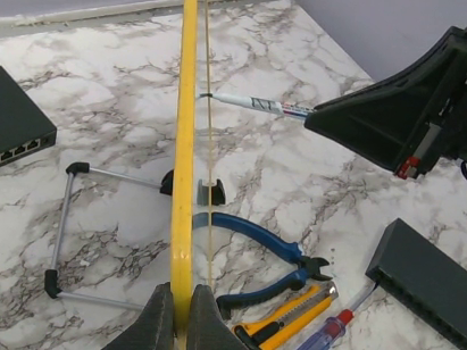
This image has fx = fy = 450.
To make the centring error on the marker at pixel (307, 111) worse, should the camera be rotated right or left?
left

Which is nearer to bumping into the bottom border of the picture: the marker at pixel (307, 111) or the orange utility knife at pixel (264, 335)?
the orange utility knife

